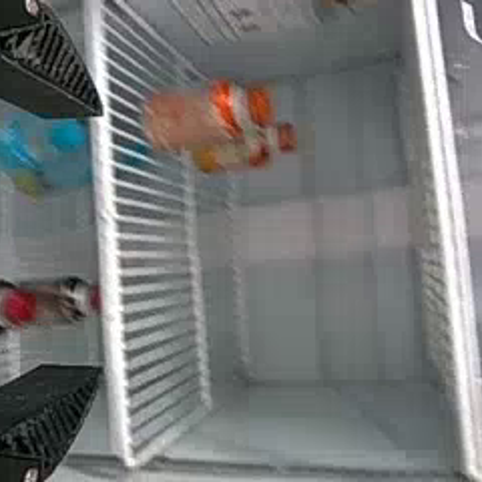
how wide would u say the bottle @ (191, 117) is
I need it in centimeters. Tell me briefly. Approximately 5.3 centimetres.
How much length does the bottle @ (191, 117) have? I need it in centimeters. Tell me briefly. It comes to about 13.1 centimetres.
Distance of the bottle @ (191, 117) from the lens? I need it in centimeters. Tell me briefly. Looks like 43.4 centimetres.
